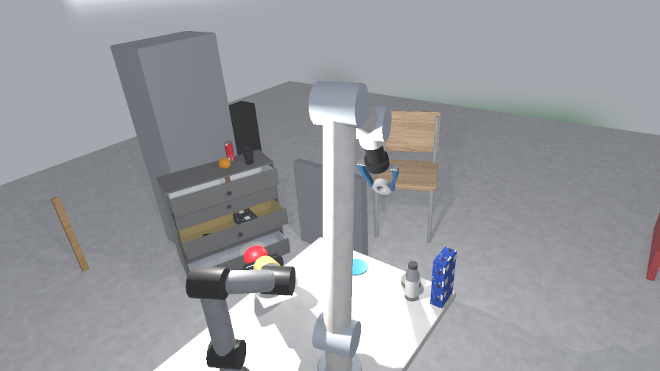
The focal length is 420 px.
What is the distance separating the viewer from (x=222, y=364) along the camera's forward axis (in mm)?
1045

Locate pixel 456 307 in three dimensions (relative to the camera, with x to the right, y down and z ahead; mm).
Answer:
(744, 718, 2470)

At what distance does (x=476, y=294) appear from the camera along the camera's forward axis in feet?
8.38

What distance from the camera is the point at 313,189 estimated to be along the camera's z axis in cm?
282.8

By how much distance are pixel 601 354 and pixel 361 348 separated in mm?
1615

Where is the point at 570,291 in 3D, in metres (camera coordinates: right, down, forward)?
(1.451, 0.638, 2.529)

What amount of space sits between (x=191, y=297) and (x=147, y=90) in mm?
1931

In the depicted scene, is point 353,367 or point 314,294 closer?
point 353,367

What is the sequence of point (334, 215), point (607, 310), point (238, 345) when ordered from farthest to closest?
1. point (607, 310)
2. point (238, 345)
3. point (334, 215)

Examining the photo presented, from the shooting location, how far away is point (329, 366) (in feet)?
3.65

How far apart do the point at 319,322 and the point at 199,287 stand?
1.058ft

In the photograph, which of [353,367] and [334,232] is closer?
[334,232]

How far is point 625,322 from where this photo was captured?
90.44 inches

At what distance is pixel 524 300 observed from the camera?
2484 millimetres

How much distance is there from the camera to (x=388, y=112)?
1092 mm

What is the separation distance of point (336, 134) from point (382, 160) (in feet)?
1.18

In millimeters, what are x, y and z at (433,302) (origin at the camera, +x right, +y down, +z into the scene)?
(335, 378, 1359)

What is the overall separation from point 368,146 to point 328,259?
0.34m

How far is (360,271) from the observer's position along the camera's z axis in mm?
1528

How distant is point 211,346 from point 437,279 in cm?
69.3

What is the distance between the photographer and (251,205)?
2832 mm

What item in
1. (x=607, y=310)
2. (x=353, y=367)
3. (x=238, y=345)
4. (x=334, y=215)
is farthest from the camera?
(x=607, y=310)

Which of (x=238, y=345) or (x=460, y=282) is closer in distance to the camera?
(x=238, y=345)
